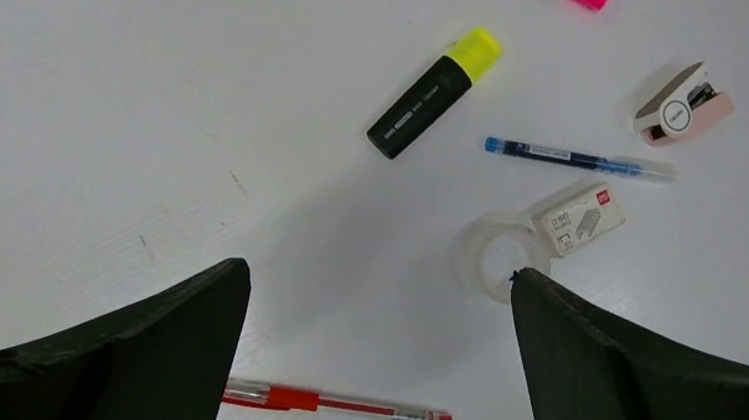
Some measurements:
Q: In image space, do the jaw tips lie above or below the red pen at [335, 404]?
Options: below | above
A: above
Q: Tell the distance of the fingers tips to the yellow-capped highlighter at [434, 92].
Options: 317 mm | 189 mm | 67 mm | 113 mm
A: 189 mm
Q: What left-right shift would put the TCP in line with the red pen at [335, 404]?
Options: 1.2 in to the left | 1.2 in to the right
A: 1.2 in to the left
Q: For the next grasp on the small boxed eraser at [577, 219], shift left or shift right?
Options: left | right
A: right
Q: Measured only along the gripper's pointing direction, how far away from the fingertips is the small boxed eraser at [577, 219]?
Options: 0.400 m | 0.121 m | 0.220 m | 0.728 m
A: 0.121 m
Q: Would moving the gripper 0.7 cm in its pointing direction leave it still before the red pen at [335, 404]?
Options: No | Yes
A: Yes
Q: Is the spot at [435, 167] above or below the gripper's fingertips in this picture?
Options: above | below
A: above
